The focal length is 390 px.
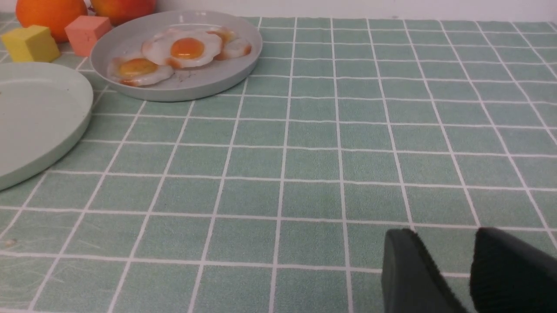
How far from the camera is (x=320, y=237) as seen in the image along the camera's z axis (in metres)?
0.277

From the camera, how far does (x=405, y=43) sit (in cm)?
49.1

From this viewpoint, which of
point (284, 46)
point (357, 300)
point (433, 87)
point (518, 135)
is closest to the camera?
point (357, 300)

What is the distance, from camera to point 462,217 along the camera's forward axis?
0.952 feet

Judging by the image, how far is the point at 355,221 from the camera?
28.7 cm

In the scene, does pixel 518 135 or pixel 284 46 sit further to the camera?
pixel 284 46

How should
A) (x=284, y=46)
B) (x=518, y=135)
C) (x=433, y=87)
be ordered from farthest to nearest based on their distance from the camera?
(x=284, y=46), (x=433, y=87), (x=518, y=135)

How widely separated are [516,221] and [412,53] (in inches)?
9.99

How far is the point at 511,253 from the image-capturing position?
0.307 feet

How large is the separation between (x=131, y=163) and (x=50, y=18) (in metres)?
0.250

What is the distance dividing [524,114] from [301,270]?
27.6 centimetres

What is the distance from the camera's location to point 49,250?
26.8 centimetres

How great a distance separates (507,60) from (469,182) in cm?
22.3

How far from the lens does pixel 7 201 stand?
0.300 meters

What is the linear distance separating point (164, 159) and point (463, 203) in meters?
0.243

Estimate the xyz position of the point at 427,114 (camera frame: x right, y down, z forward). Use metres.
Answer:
(0.136, -0.047, 0.382)

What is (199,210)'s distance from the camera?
295mm

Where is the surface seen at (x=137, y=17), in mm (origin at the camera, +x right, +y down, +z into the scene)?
(-186, -182, 494)

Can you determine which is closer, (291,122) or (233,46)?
(291,122)

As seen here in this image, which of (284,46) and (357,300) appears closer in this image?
(357,300)

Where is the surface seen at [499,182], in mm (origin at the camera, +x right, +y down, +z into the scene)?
(169, 15, 315)

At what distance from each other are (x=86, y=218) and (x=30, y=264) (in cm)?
4.5

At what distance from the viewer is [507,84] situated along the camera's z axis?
0.420m
